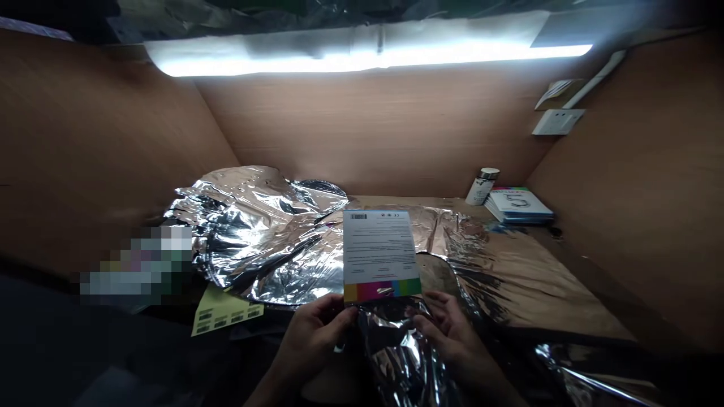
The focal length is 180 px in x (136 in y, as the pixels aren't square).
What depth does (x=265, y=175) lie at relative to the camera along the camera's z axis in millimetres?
698

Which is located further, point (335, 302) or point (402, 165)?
point (402, 165)

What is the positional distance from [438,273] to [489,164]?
56.8cm

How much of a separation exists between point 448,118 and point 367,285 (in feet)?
2.29

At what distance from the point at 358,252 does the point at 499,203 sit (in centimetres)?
58.1

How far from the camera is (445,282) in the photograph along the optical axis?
42.7 centimetres

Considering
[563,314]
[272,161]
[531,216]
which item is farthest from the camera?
[272,161]

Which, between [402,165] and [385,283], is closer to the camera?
[385,283]

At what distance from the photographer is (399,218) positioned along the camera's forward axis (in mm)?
363

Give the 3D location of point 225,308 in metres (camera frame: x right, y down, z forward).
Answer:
(-0.303, 0.302, 0.381)

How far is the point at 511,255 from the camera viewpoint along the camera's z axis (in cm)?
48.9

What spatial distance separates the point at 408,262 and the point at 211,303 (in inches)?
17.70

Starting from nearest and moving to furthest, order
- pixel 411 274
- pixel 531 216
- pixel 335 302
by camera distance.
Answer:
pixel 335 302, pixel 411 274, pixel 531 216

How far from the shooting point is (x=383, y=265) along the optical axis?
12.15 inches

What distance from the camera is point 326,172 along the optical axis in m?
0.77

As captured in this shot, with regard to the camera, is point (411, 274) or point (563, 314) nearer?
point (411, 274)

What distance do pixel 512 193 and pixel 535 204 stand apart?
0.09m

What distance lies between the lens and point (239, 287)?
1.365ft

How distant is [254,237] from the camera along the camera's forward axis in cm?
52.5

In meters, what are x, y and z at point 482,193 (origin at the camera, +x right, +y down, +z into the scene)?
(0.449, -0.044, 0.686)

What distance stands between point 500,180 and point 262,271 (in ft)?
3.02

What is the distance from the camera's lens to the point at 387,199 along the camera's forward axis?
781 millimetres

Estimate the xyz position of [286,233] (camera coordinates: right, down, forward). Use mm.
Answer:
(-256, 132, 570)
